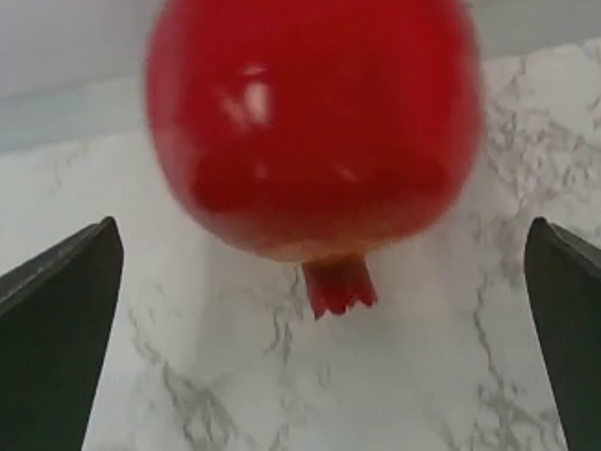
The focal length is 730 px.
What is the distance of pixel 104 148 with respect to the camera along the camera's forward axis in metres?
0.211

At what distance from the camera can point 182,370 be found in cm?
19.3

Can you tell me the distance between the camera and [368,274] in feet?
0.602

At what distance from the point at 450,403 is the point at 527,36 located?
0.106 metres

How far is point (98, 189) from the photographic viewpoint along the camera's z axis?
208 millimetres

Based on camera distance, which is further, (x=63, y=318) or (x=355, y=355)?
(x=355, y=355)

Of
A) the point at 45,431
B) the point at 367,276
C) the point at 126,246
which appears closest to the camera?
the point at 45,431

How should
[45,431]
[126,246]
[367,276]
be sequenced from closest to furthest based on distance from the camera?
[45,431], [367,276], [126,246]

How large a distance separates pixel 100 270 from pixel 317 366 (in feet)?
0.228

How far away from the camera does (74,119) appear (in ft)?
0.707

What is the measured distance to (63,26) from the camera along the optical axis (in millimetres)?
187

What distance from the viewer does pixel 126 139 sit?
0.692ft

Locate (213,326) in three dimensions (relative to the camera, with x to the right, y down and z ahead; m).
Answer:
(-0.023, 0.026, 0.195)

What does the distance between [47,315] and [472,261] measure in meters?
0.113

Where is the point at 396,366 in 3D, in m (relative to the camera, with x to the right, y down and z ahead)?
(0.024, 0.035, 0.187)

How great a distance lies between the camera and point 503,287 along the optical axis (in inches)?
7.41

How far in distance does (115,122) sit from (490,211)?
11.1 centimetres

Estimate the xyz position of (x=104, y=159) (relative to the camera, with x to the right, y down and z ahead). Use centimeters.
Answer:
(-5.6, -1.9, 21.0)

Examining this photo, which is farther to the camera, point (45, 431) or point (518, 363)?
point (518, 363)

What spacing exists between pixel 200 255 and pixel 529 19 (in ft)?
0.387

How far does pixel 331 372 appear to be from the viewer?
0.188 meters

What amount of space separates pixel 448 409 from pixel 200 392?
62mm
